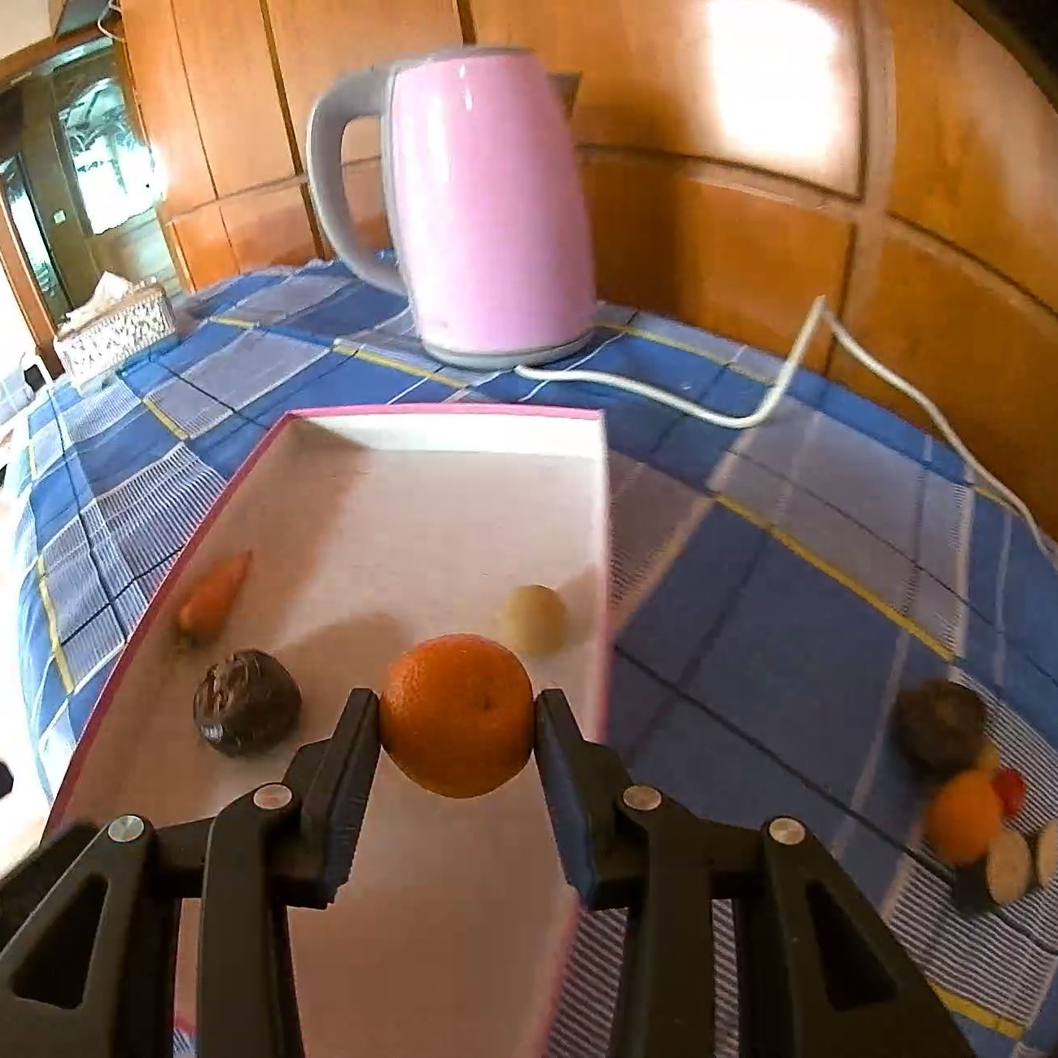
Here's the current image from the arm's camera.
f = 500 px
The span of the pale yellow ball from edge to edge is 0.024 metres.
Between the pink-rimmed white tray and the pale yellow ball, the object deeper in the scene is the pink-rimmed white tray.
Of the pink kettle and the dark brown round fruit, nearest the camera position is the dark brown round fruit.
